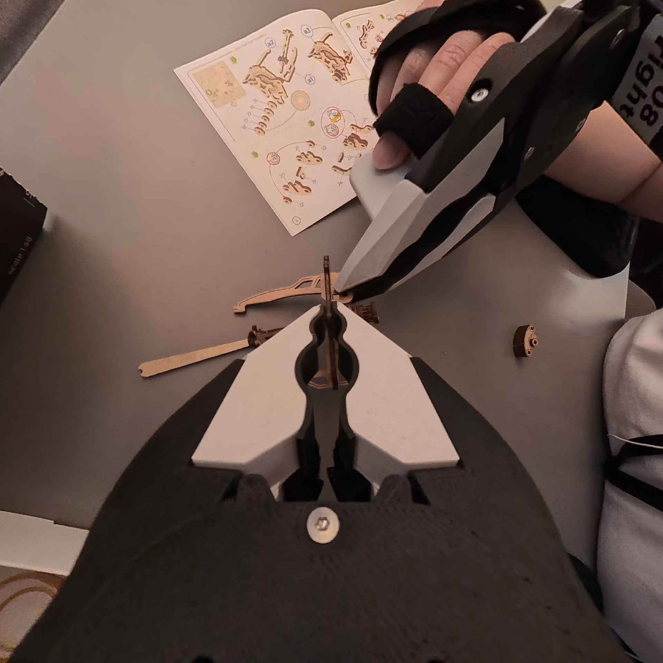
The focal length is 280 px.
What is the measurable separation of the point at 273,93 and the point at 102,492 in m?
0.294

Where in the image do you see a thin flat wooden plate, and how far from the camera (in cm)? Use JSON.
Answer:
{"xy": [327, 287], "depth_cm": 15.4}

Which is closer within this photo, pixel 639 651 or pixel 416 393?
pixel 416 393

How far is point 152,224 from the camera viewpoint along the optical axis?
18.1cm

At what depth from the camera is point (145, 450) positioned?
0.221ft

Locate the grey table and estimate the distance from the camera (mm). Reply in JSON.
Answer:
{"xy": [125, 215], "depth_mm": 177}

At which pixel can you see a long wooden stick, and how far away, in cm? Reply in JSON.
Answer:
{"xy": [193, 357], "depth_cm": 17.8}

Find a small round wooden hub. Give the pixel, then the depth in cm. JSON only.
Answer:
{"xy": [524, 340], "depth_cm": 25.9}

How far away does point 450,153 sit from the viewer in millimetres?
112

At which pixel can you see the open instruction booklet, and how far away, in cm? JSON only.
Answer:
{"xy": [279, 118], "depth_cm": 21.5}

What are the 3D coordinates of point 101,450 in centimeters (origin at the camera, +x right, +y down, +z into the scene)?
(-13.2, 6.8, 15.9)

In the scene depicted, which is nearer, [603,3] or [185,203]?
[603,3]

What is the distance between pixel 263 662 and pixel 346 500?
182 millimetres

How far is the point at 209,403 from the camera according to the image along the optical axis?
0.260 ft

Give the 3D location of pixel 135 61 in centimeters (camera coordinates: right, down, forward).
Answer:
(-13.4, -18.4, 19.0)

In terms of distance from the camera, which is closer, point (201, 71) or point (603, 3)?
point (603, 3)

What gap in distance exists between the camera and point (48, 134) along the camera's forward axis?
169mm

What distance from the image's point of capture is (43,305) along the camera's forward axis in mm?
158

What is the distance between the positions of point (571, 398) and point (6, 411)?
44.3cm

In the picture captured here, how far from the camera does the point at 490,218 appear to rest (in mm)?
179

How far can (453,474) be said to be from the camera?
0.203 feet

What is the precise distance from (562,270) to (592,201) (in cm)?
8.1
